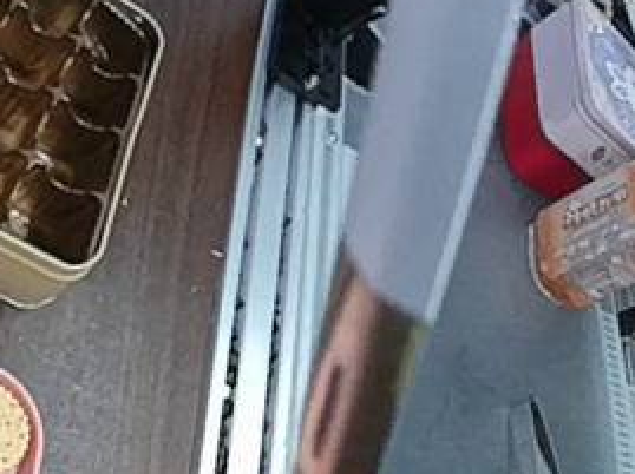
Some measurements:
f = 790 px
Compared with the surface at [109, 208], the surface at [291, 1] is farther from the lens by 26 centimeters.
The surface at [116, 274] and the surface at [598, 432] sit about 50 centimeters from each other.
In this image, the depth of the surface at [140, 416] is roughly 41 centimeters.
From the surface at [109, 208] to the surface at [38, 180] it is 4 centimeters.
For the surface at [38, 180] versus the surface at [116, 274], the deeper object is the surface at [116, 274].
